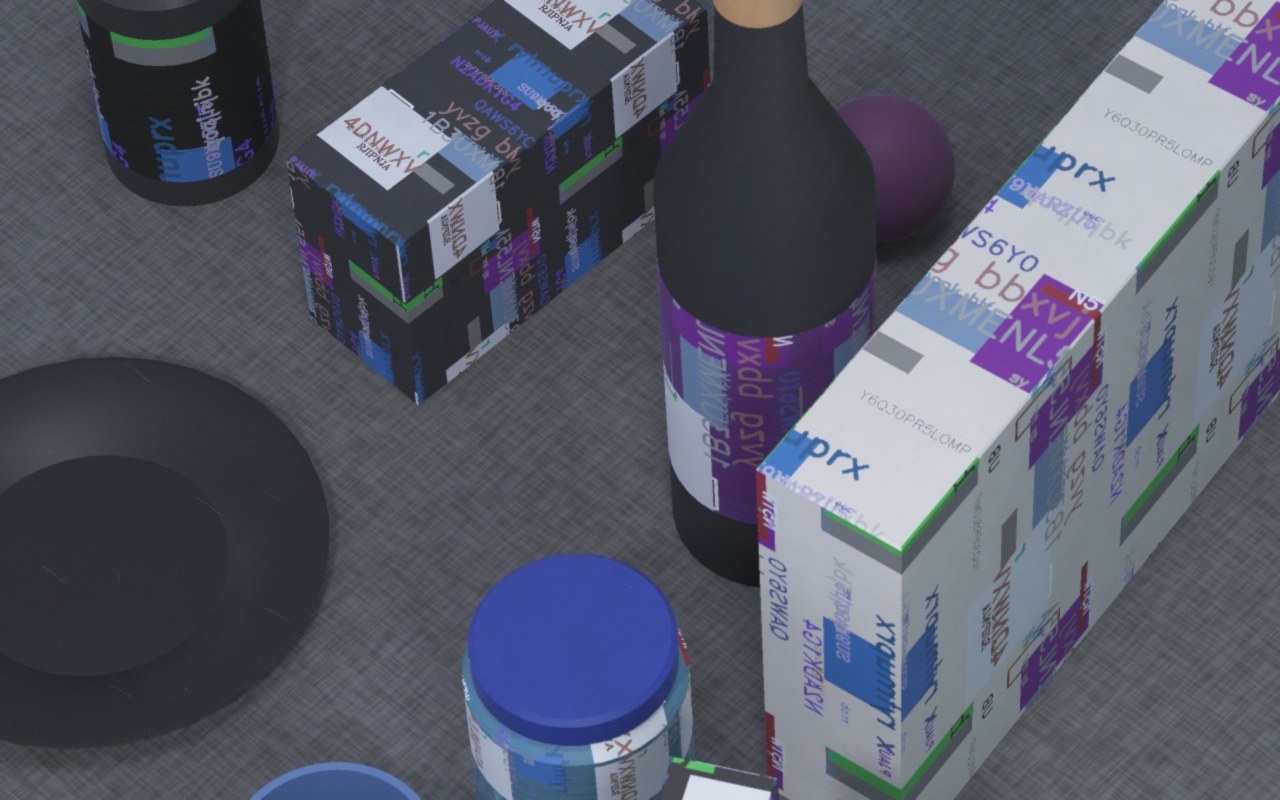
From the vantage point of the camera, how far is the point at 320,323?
1.89 m

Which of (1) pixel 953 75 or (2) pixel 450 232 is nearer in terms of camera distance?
(2) pixel 450 232

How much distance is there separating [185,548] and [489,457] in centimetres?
11.9

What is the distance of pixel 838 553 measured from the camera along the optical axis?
5.283 feet

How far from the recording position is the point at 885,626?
1624 mm

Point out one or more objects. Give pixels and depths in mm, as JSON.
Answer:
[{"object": "box", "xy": [491, 176], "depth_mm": 1810}]

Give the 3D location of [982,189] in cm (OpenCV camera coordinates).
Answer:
(13.3, -8.2, 192.0)

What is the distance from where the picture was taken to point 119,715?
1.77 metres

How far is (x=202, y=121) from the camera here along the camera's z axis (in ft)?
6.21

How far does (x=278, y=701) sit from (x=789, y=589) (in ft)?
0.77

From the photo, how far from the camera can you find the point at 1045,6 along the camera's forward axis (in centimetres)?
197.6

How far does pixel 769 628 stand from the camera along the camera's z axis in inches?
65.95

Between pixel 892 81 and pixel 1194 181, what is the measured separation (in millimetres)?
303

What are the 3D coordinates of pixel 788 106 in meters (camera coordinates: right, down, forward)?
(0.049, -0.097, 1.632)

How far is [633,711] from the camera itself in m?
1.61

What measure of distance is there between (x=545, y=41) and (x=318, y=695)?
0.854ft

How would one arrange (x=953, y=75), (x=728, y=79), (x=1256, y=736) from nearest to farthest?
(x=728, y=79), (x=1256, y=736), (x=953, y=75)
